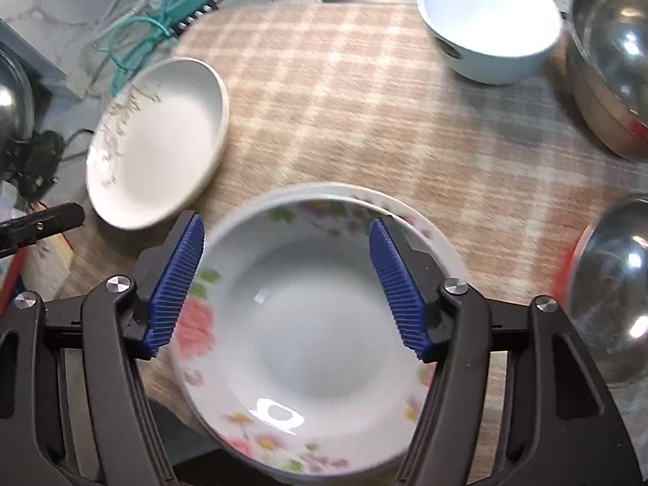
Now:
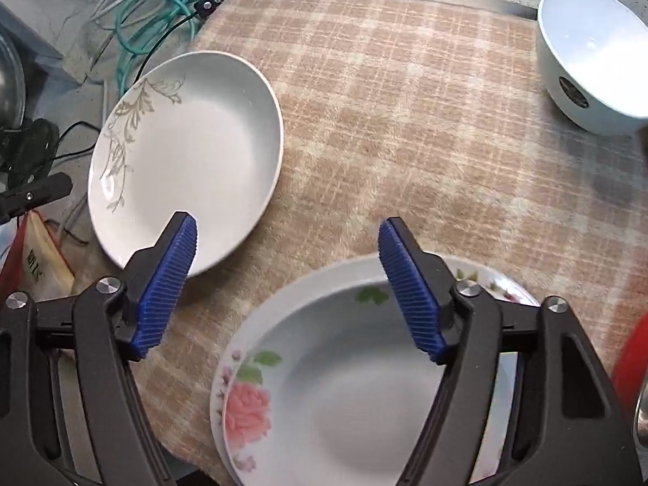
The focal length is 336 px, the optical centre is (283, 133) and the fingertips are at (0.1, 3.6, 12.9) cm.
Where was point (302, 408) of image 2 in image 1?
[245, 322]
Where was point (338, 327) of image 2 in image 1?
[269, 244]
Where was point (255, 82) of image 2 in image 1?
[211, 79]
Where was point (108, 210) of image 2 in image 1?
[103, 187]
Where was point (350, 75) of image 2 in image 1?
[284, 67]
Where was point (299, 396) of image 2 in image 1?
[242, 310]
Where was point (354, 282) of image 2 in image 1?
[270, 204]
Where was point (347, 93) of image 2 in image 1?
[281, 80]
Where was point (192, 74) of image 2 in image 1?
[167, 78]
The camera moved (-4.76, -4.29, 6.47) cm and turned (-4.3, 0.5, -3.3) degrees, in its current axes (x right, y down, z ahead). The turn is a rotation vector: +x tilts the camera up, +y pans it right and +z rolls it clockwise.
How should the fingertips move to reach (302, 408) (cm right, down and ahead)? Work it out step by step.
Match in image 1: (245, 322)
Lens distortion: too large to triangulate
Depth by eye ≈ 13.4 cm
Right of the camera ≈ 1.0 cm
Down from the camera ≈ 14.7 cm
Offset = (right, down, depth) - fingertips = (1.0, 14.7, 13.4) - (0.1, 3.6, 12.9) = (0.9, 11.1, 0.5) cm
Would the fingertips close on that exact spot? no
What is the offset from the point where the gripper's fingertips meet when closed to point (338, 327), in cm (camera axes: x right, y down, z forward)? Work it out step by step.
Match in image 1: (269, 244)
Lens distortion: too large to triangulate
Depth by eye ≈ 14.4 cm
Right of the camera ≈ 2.7 cm
Down from the camera ≈ 9.6 cm
Offset = (right, down, depth) - fingertips = (2.7, 9.6, 14.4) - (0.1, 3.6, 12.9) = (2.6, 6.0, 1.5) cm
Would the fingertips close on that exact spot? no
